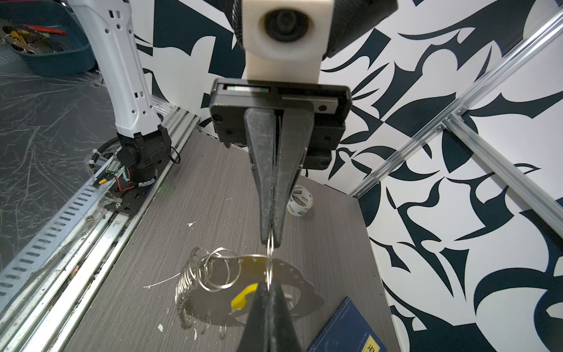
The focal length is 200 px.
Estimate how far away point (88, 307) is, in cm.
32.0
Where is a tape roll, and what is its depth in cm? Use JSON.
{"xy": [296, 204], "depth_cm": 61.0}
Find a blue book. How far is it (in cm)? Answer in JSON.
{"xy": [347, 334], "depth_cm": 46.4}
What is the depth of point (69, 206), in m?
0.387
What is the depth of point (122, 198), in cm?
43.0
